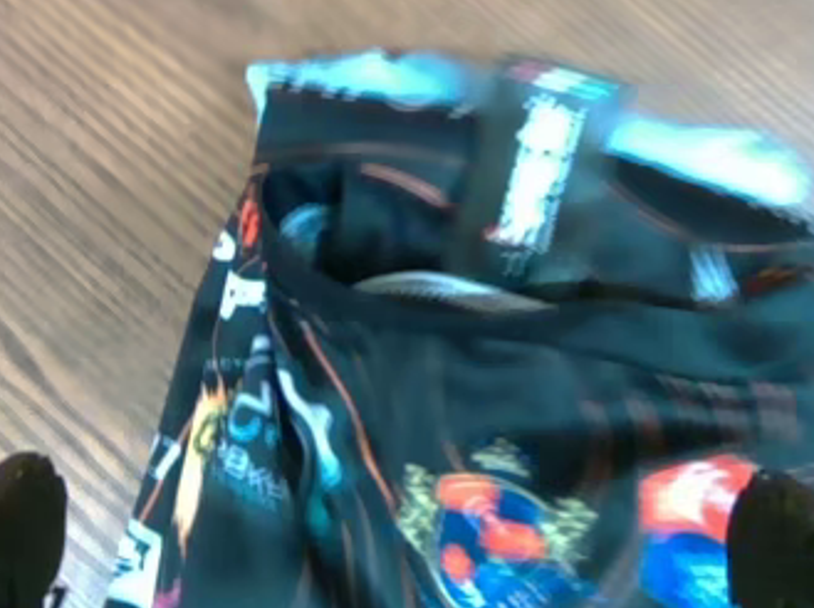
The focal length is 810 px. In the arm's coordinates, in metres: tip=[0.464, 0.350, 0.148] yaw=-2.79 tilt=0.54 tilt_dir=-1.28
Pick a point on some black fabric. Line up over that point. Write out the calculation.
Black fabric: pixel (414, 448)
Where the gripper would land: (383, 398)
Offset right in the picture ≈ 0.008 m
Offset up in the picture ≈ -0.010 m
Picture right, in the arm's axes = (cos(yaw), sin(yaw)) = (cos(-2.79), sin(-2.79)) = (-0.939, -0.344)
Picture up, in the arm's axes = (-sin(yaw), cos(yaw)) = (0.344, -0.939)
Move = offset right · picture right + offset up · picture up = 0.008 · (-0.939, -0.344) + (-0.010) · (0.344, -0.939) = (-0.011, 0.007) m
Goal = tip + move = (0.464, 0.350) + (-0.011, 0.007) = (0.453, 0.357) m
Length of the move = √((-0.011)² + 0.007²) = 0.013 m
Lined up before moving (within 0.02 m)? 0.013 < 0.02, so yes
